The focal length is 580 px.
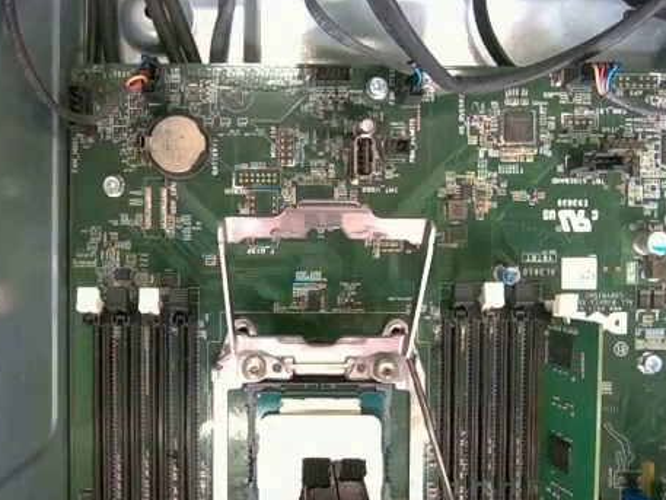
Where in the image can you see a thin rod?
(432, 436)

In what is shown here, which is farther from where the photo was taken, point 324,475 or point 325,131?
point 325,131

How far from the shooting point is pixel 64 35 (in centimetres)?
20.1

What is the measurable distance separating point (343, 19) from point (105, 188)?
0.359ft

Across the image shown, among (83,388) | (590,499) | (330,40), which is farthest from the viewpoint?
(330,40)

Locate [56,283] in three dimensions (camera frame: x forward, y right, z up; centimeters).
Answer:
(19.6, -9.7, -1.2)

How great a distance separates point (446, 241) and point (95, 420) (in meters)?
0.141

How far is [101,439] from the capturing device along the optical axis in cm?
20.1

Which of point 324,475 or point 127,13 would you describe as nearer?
point 324,475

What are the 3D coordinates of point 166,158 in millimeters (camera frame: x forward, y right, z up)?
(200, -58, 32)

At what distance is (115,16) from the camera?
0.219 metres

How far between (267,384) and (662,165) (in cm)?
16.3

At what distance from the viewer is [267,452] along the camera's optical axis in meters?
0.198

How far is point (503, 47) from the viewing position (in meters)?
0.227

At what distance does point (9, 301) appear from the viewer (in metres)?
0.166

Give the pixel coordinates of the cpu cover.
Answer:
(328, 228)

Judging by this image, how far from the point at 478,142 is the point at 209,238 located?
10.3 centimetres

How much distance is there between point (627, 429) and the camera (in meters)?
0.215

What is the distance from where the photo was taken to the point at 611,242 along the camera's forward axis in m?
0.215
